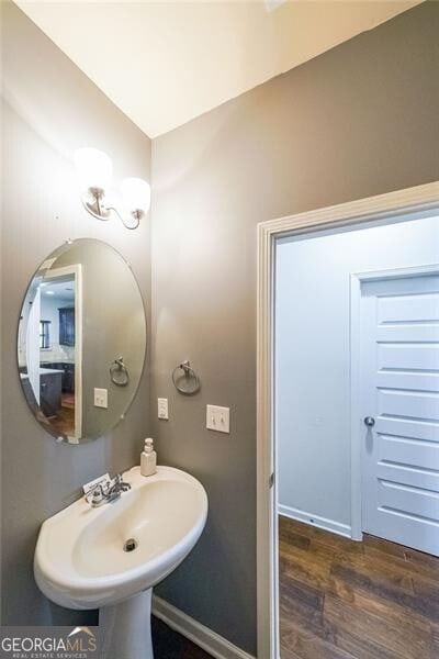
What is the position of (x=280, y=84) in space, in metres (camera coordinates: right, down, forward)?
(0.27, -1.08, 1.12)

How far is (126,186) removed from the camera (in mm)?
1172

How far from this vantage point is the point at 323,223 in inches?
39.6

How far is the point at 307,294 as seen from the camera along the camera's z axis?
2.24 meters

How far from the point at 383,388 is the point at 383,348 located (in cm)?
31

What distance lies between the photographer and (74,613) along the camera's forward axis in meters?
1.05

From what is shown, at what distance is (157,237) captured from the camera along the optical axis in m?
1.45

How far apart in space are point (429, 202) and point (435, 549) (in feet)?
7.74

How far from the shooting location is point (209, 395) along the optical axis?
126cm

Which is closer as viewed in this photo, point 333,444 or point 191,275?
point 191,275

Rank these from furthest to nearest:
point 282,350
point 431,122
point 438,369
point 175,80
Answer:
point 282,350 > point 438,369 > point 175,80 > point 431,122

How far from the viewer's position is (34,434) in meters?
0.92

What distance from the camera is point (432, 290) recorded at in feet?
6.07

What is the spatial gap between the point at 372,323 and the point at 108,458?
204cm

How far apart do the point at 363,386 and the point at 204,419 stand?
1.47 m

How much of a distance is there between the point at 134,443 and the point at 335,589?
60.4 inches

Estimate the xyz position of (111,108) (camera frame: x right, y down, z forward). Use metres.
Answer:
(-0.53, -1.08, 1.25)

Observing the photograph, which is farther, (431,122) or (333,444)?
(333,444)

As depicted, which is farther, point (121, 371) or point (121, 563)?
point (121, 371)

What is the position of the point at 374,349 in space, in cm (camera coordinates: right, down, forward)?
(123, 16, 203)

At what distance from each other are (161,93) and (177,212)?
53 cm

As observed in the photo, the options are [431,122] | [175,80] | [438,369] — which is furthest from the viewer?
[438,369]

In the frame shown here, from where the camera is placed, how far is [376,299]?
2025 millimetres
